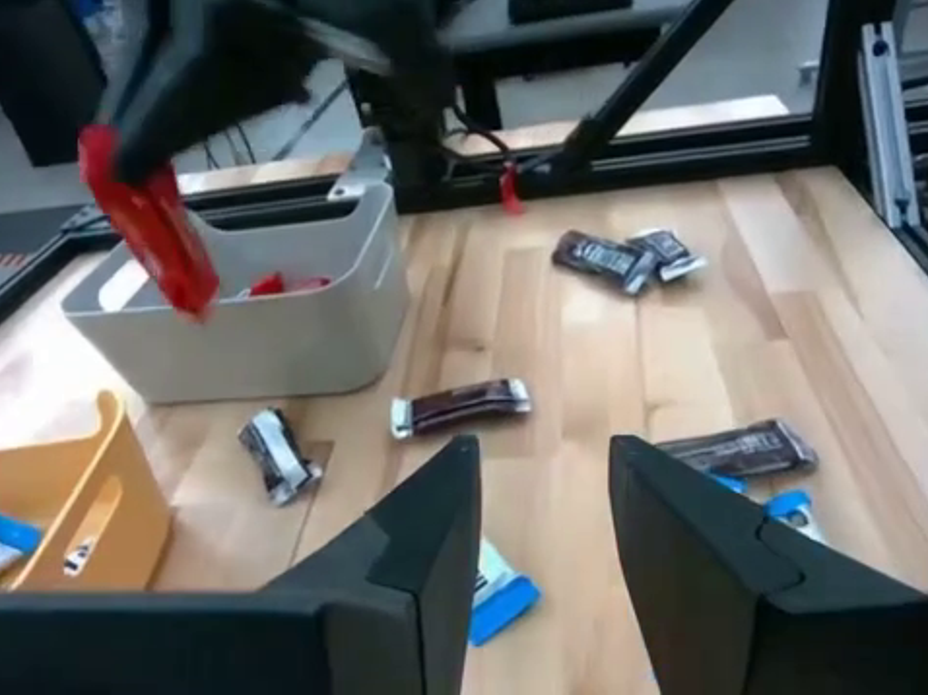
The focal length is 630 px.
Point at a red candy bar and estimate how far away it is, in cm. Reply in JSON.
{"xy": [150, 216], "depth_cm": 24.5}
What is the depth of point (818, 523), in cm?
27.2
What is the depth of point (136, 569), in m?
0.290
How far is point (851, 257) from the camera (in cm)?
41.7
